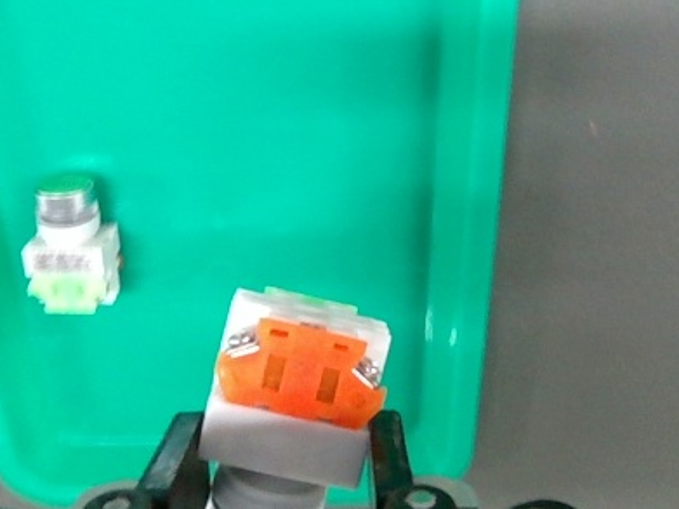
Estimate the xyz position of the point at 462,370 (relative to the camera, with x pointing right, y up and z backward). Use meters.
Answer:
(0.064, -0.060, -0.353)

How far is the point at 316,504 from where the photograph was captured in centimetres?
16.0

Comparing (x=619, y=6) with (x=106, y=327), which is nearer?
(x=619, y=6)

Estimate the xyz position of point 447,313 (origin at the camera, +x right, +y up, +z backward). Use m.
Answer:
(0.055, -0.030, -0.346)

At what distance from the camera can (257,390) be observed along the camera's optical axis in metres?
0.150

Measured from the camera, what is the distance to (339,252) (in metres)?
0.345

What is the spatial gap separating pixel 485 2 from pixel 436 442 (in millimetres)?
238

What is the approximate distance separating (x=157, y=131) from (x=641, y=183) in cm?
23.7

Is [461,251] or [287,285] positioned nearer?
[461,251]

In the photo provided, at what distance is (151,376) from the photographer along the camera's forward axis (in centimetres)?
37.8

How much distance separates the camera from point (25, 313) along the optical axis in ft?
1.158

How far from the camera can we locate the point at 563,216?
34.0 centimetres

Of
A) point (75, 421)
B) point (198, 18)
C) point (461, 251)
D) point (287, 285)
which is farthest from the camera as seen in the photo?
point (75, 421)

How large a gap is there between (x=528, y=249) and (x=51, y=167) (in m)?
0.241

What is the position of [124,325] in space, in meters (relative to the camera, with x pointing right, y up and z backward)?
(-0.116, -0.038, -0.362)

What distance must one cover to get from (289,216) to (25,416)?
187 mm

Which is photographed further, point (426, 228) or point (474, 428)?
point (474, 428)

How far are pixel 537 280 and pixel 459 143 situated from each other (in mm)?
98

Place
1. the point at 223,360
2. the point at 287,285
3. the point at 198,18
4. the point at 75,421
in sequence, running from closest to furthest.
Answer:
the point at 223,360
the point at 198,18
the point at 287,285
the point at 75,421

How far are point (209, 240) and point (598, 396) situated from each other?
23.9 centimetres

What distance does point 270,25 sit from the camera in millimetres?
292

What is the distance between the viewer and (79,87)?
11.87 inches

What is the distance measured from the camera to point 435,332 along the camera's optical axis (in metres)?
0.363
